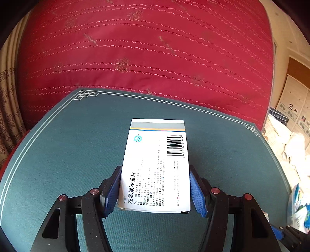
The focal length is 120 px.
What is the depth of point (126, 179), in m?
0.106
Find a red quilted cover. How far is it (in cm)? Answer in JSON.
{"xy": [145, 48], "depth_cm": 37.3}
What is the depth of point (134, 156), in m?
0.123
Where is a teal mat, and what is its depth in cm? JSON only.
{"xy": [68, 154], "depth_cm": 16.1}
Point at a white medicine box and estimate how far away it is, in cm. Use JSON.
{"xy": [157, 164], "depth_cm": 11.7}
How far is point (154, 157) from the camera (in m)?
0.122
